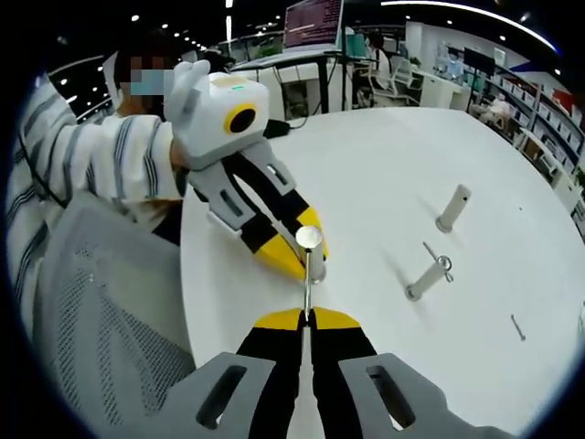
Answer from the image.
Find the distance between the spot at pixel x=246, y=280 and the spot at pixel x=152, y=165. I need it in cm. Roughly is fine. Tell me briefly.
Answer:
Just about 16cm.
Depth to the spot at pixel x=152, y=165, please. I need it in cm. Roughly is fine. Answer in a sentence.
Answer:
I'd say 15cm.
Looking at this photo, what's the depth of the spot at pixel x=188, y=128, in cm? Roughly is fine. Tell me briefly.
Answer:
10cm.
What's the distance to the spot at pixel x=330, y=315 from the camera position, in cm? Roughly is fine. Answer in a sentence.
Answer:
Its depth is about 10cm.
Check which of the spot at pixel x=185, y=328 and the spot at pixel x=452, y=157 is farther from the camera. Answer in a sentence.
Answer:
The spot at pixel x=452, y=157 lies farther out.
